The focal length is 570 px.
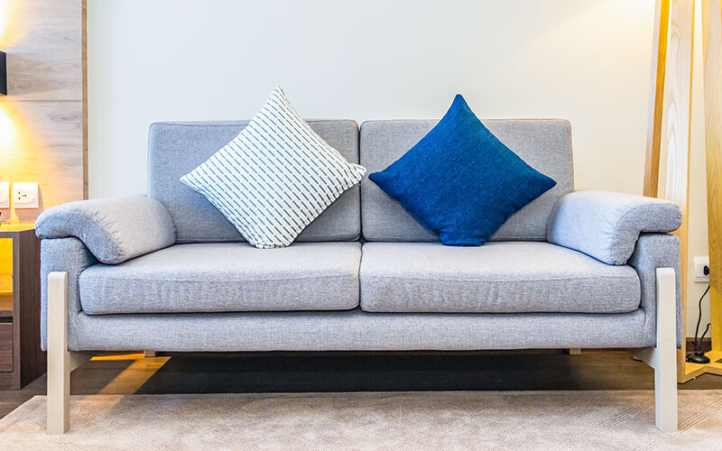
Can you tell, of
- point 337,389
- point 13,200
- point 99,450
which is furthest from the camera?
point 13,200

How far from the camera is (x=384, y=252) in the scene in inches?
72.9

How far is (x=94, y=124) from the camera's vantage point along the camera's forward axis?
2496mm

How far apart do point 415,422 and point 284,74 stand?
62.6 inches

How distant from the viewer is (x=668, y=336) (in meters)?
1.57

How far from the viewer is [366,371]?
215 cm

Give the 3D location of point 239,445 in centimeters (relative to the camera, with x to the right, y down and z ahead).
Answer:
(-32, 58, 151)

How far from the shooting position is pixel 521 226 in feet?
7.07

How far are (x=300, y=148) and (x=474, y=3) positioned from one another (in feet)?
3.64

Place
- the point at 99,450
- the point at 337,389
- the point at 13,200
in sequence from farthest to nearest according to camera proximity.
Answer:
the point at 13,200 → the point at 337,389 → the point at 99,450

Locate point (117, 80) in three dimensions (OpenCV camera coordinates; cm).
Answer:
(-107, -64, 250)

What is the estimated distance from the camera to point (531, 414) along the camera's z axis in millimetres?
1699

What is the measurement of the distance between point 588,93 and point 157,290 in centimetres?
198

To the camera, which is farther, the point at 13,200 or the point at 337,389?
the point at 13,200

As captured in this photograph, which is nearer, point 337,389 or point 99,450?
point 99,450

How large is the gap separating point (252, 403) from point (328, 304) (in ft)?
1.58

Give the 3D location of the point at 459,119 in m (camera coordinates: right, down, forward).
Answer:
(0.36, -0.39, 2.09)

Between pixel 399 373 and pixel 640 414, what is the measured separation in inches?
31.6

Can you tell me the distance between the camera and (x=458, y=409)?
5.70 feet

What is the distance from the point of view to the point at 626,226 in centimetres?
158

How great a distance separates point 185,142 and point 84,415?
1038mm

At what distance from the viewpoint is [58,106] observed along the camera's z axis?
2.43 meters
